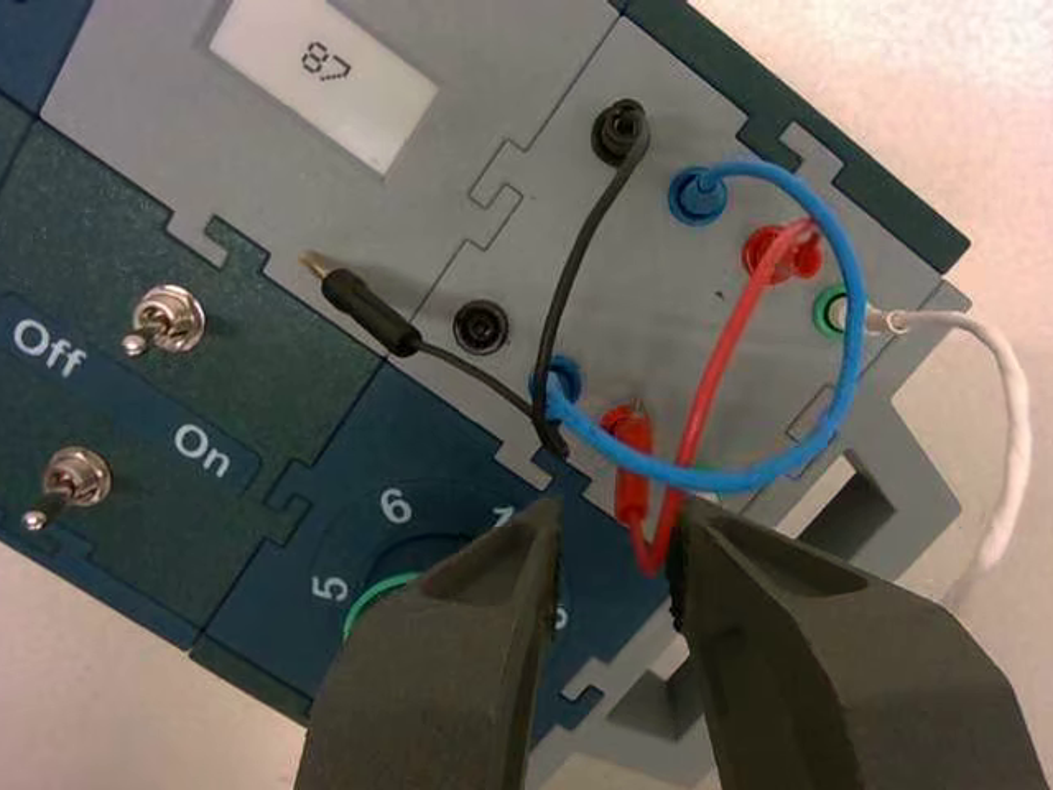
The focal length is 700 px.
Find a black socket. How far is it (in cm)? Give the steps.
Pixel: (482, 321)
Opposite edges: (453, 327), (507, 327)
Size in the image = 507 - 453 = 54 px
Physical size ≈ 1.4 cm
Depth = focal length · physical size / size in the image = 700 · 1.4 / 54 = 18.1 cm
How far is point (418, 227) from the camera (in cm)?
17.1
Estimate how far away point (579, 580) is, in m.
0.194
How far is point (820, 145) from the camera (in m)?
0.164
